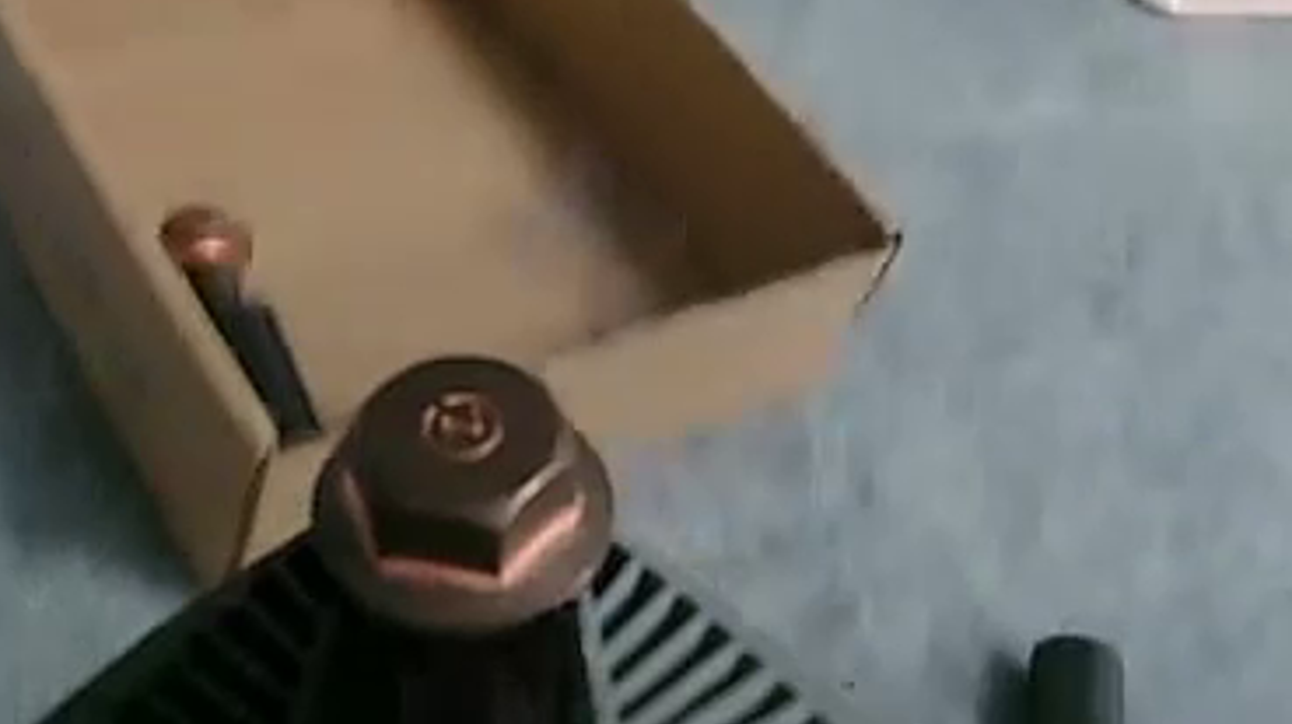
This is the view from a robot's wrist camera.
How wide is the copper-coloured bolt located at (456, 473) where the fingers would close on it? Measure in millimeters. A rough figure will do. Around 19 millimetres
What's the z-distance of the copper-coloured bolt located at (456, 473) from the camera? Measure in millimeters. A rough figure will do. Around 108 millimetres
